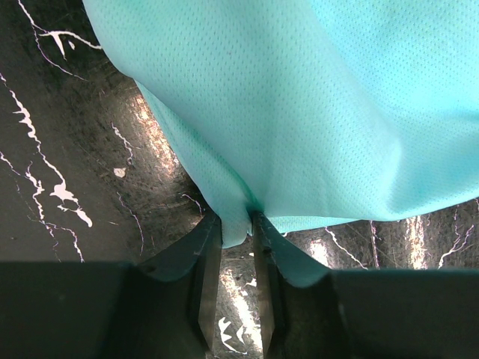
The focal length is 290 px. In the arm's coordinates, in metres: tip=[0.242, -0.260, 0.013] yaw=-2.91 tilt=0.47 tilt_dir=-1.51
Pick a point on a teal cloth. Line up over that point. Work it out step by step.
Teal cloth: at (315, 114)
Spot straight below the gripper: (236, 220)
Error right in the picture: about 0.029 m
Error up in the picture: about 0.057 m
Picture right, in the arm's axes = (cos(yaw), sin(yaw)) = (cos(-2.91), sin(-2.91)) = (-0.973, -0.230)
Picture up, in the arm's axes = (-sin(yaw), cos(yaw)) = (0.230, -0.973)
Move = error right * picture right + error up * picture up = 0.029 * (-0.973, -0.230) + 0.057 * (0.230, -0.973) = (-0.015, -0.062) m
Goal = tip + move = (0.242, -0.260) + (-0.015, -0.062) = (0.227, -0.322) m
Length of the move = sqrt((-0.015)^2 + (-0.062)^2) = 0.064 m
Lined up already (within 0.02 m)? 0.064 >= 0.02, so no
